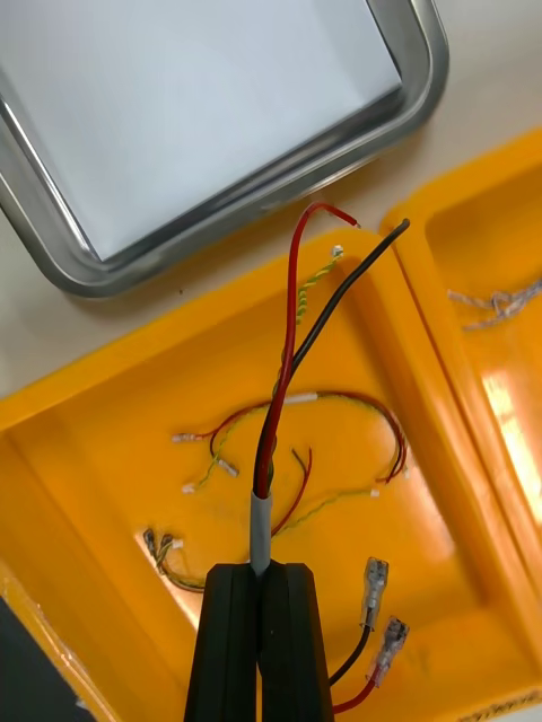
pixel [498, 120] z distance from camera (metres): 0.27
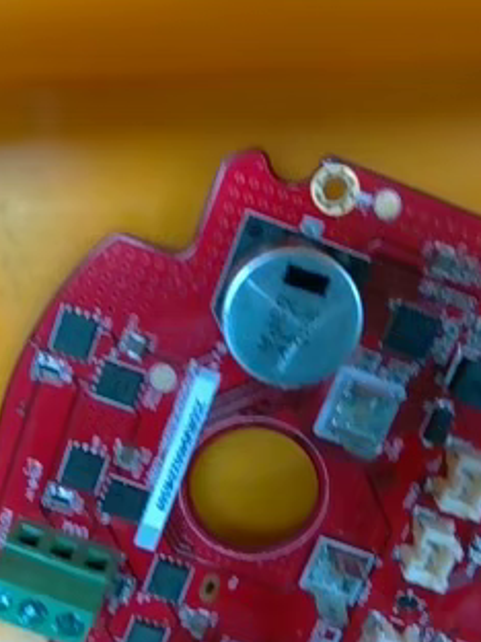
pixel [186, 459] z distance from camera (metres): 0.11
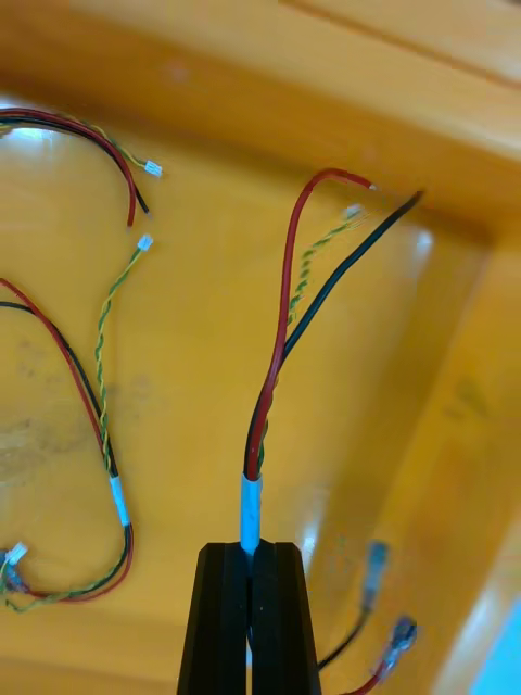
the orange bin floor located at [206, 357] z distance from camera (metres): 0.18
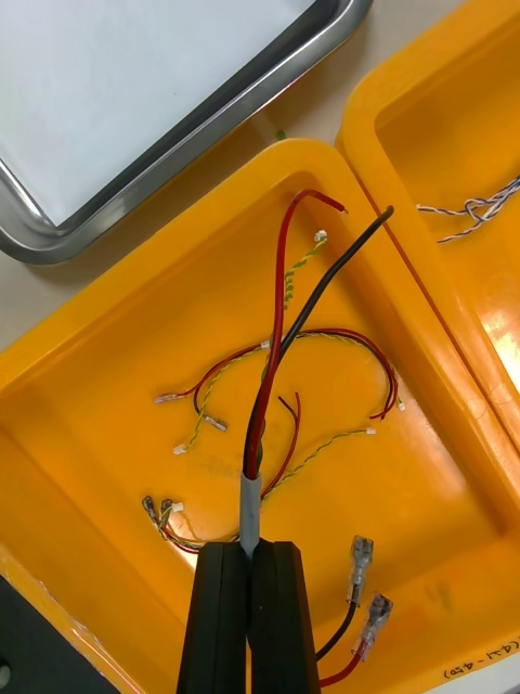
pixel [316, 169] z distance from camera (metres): 0.20
